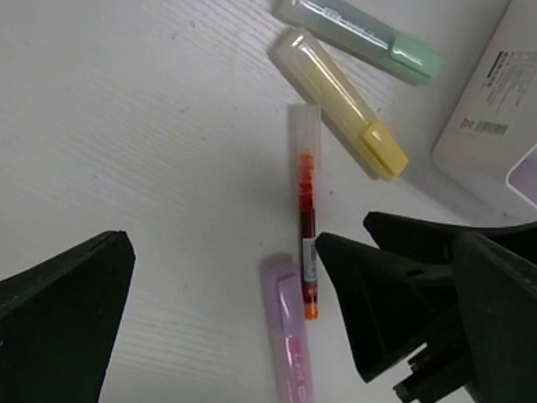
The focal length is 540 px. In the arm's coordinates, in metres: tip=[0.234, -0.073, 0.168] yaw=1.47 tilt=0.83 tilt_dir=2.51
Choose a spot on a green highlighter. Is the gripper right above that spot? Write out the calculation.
Green highlighter: pixel (303, 4)
Where the gripper would land: (156, 163)
Error right in the image ≈ 0.084 m
Error up in the image ≈ 0.085 m
Image right, in the arm's axes = (cos(yaw), sin(yaw)) = (cos(1.47), sin(1.47)) = (0.101, 0.995)
Image up, in the arm's axes = (-sin(yaw), cos(yaw)) = (-0.995, 0.101)
Move = error right × image right + error up × image up = 0.084 × (0.101, 0.995) + 0.085 × (-0.995, 0.101) = (-0.076, 0.092) m
New position = tip + move = (0.234, -0.073) + (-0.076, 0.092) = (0.158, 0.019) m
Distance to move = √((-0.076)² + 0.092²) = 0.119 m
Lined up (within 0.02 m)? 0.119 ≥ 0.02, so no
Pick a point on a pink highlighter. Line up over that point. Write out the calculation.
Pink highlighter: pixel (282, 280)
Where the gripper would land: (156, 163)
Error right in the image ≈ 0.070 m
Error up in the image ≈ -0.077 m
Image right, in the arm's axes = (cos(yaw), sin(yaw)) = (cos(1.47), sin(1.47)) = (0.101, 0.995)
Image up, in the arm's axes = (-sin(yaw), cos(yaw)) = (-0.995, 0.101)
Move = error right × image right + error up × image up = 0.070 × (0.101, 0.995) + (-0.077) × (-0.995, 0.101) = (0.084, 0.062) m
New position = tip + move = (0.234, -0.073) + (0.084, 0.062) = (0.318, -0.011) m
Distance to move = √(0.084² + 0.062²) = 0.104 m
Lined up before the move (within 0.02 m)? 0.104 ≥ 0.02, so no
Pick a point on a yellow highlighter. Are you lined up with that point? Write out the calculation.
Yellow highlighter: pixel (297, 54)
Where the gripper would land: (156, 163)
Error right in the image ≈ 0.082 m
Error up in the image ≈ 0.059 m
Image right, in the arm's axes = (cos(yaw), sin(yaw)) = (cos(1.47), sin(1.47)) = (0.101, 0.995)
Image up, in the arm's axes = (-sin(yaw), cos(yaw)) = (-0.995, 0.101)
Move = error right × image right + error up × image up = 0.082 × (0.101, 0.995) + 0.059 × (-0.995, 0.101) = (-0.050, 0.088) m
New position = tip + move = (0.234, -0.073) + (-0.050, 0.088) = (0.184, 0.015) m
Distance to move = √((-0.050)² + 0.088²) = 0.101 m
Lined up (within 0.02 m)? 0.101 ≥ 0.02, so no
